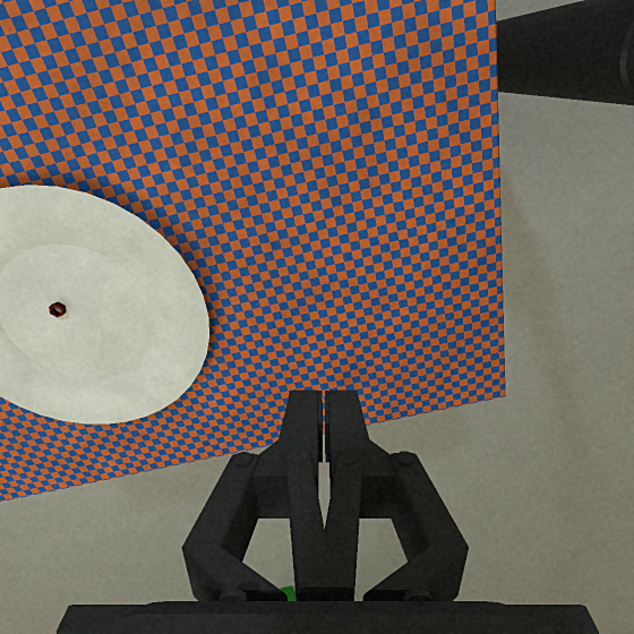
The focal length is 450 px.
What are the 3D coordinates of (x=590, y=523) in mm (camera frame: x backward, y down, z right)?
(-1767, 814, 1077)

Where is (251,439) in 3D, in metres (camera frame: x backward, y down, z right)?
(-0.549, 0.151, -0.080)

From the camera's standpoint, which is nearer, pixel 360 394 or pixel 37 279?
pixel 37 279

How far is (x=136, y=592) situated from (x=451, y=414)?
1.467 metres

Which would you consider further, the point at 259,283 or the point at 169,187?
the point at 259,283

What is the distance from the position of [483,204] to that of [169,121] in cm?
29.1

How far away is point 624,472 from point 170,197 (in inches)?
74.02

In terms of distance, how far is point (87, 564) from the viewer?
1.721m

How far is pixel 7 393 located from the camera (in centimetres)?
48.1

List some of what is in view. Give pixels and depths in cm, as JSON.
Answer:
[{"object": "plate", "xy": [110, 303], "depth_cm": 44.7}, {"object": "nut", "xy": [57, 313], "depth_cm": 44.5}]

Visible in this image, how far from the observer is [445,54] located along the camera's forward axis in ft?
1.187

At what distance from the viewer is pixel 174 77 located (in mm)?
359

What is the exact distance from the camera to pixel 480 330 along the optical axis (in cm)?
49.1

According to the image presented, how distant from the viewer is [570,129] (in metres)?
1.049

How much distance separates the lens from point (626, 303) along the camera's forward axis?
1288mm

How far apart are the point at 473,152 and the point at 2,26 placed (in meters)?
0.388

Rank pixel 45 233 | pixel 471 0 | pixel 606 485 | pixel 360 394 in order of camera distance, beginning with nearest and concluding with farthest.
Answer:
1. pixel 471 0
2. pixel 45 233
3. pixel 360 394
4. pixel 606 485

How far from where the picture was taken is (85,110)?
367 millimetres
